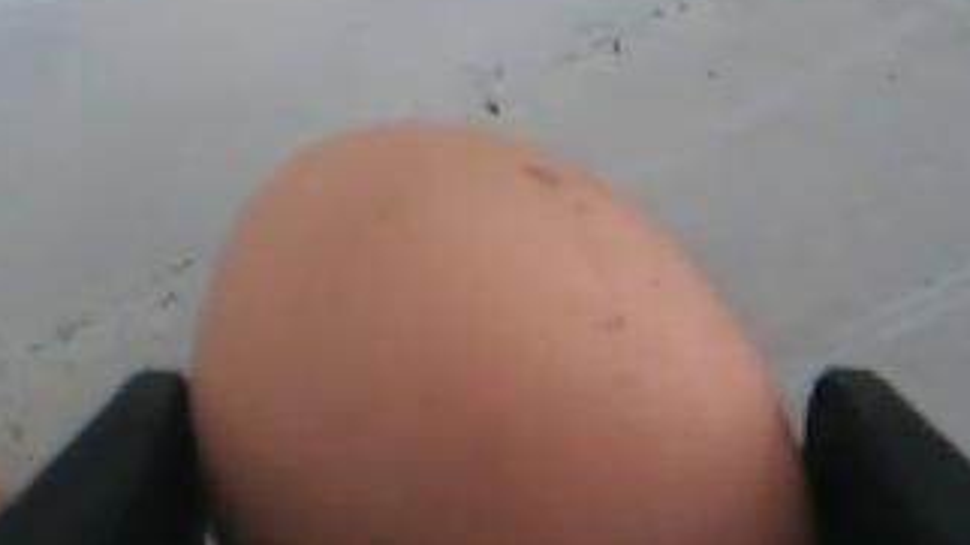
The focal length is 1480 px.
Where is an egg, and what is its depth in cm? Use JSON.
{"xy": [498, 447], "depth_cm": 9.5}
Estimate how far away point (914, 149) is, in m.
0.142
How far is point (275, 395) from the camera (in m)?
0.102
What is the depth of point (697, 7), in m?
0.150
